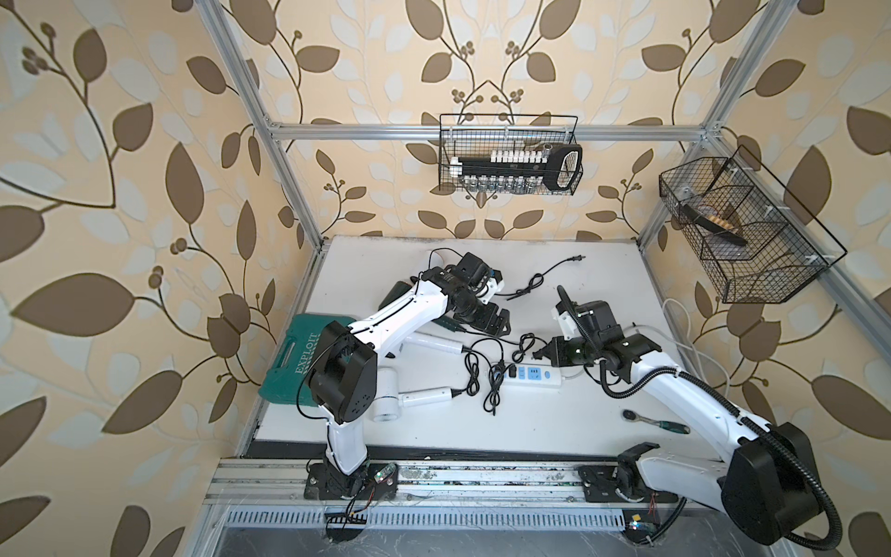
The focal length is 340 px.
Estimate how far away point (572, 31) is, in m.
0.766
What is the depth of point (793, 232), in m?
0.664
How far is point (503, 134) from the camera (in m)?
0.924
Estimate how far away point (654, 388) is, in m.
0.541
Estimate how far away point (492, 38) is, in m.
0.781
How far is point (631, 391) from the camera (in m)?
0.534
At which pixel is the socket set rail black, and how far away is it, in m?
(558, 165), 0.849 m
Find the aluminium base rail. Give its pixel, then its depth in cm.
(234, 481), 77.1 cm
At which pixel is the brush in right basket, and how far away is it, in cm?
(731, 233), 76.7 cm
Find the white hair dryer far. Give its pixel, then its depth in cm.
(537, 280), 111.0 cm
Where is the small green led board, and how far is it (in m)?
(384, 472), 0.758 m
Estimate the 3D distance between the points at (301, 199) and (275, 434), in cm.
70.1
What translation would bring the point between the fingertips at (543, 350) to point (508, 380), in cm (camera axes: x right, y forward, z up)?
-8.1, 2.8, -8.4
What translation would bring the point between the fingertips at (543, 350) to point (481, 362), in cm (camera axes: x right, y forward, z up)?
-14.9, 8.6, -5.2
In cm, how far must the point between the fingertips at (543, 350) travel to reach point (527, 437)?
20.6
